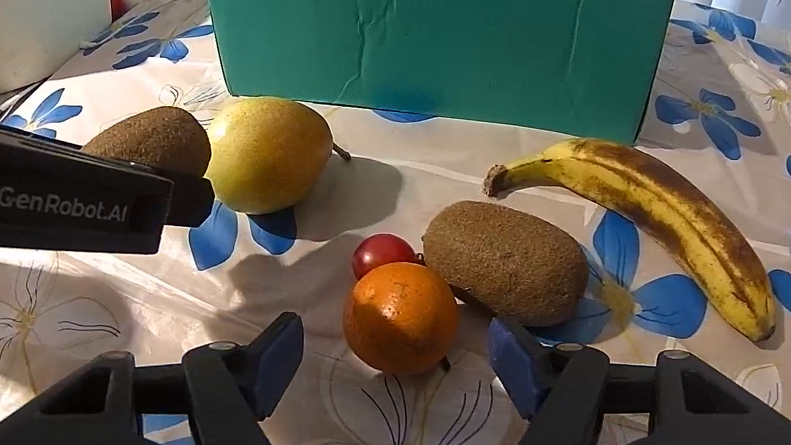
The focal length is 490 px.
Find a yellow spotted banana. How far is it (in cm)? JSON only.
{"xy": [626, 181], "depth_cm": 22.6}
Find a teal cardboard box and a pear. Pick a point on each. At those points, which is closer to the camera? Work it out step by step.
Teal cardboard box: pixel (426, 6), depth: about 25.4 cm
Pear: pixel (269, 145), depth: about 21.5 cm
Comparison: 21.5 < 25.4
Answer: pear
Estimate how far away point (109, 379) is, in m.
0.07
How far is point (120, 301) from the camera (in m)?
0.21
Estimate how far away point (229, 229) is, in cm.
24.1
